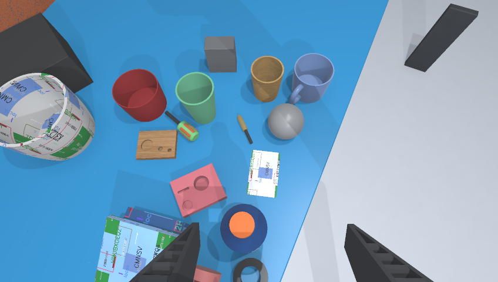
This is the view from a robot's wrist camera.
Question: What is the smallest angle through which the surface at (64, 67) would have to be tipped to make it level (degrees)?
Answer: 90

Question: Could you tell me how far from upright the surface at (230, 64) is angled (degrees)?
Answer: 0

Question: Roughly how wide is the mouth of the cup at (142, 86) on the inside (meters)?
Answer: 0.08

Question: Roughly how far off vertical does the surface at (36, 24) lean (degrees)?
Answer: 90

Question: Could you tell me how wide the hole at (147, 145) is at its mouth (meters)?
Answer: 0.02

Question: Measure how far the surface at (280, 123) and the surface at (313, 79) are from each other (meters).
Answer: 0.16

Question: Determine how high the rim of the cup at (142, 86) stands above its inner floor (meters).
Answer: 0.06

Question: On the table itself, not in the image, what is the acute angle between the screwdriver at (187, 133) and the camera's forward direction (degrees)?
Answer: 45

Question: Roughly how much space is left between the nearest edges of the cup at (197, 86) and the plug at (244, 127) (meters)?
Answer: 0.04

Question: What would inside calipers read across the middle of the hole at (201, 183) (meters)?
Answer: 0.03

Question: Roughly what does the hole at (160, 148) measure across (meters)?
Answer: 0.01

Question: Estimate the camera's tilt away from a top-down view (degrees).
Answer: 22

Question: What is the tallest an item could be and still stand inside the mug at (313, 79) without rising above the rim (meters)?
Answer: 0.06

